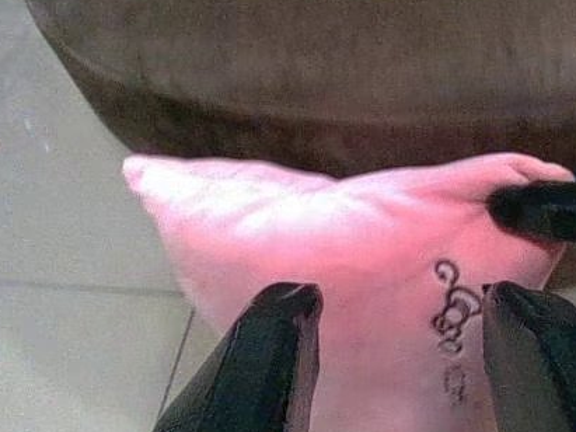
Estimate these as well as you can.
Nearer to camera: the surface at 289,366, or the surface at 555,68?
=> The surface at 289,366.
Estimate the real-world distance between the pillow at 363,292 and the surface at 4,340. Measure in metres.
=> 0.602 meters.
Is the distance from the camera to the pillow at 363,292 greater than the distance to the surface at 234,66? Yes or no?
=> No.
What distance separates the surface at 161,192 from the camera in metres?
=> 0.376 meters.
Measure how much further back the surface at 4,340 is relative to the surface at 370,401. Measure in metres.
=> 0.375 meters.
In this picture, how far from the camera is the surface at 122,104 in metres?
=> 0.502 meters.
Please give distance of the surface at 234,66 from the surface at 555,68. Measure in metres.
=> 0.208 meters.
